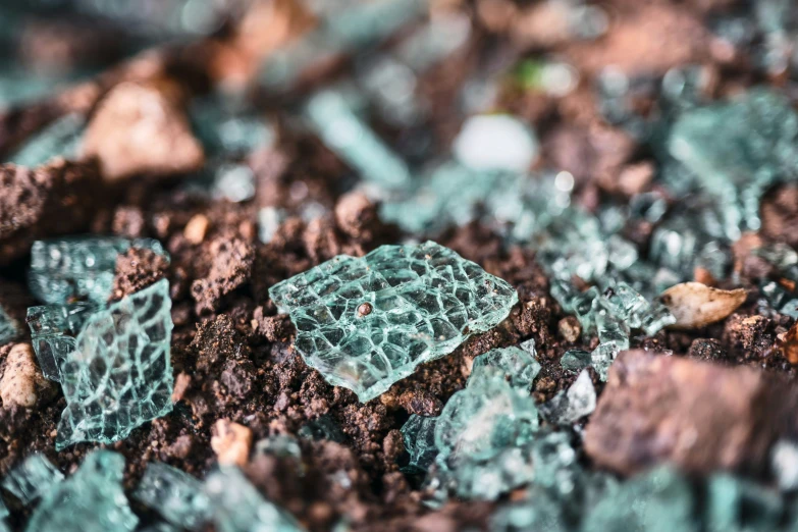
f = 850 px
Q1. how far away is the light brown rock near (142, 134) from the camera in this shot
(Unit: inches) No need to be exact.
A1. 10 inches

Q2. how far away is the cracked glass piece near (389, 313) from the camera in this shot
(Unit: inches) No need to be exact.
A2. 7 inches

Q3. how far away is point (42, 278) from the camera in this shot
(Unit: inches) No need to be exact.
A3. 8 inches

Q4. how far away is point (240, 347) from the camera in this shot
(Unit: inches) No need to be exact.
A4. 8 inches

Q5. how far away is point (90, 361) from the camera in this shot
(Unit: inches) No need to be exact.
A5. 7 inches

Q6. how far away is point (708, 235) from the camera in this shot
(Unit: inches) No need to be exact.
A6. 9 inches

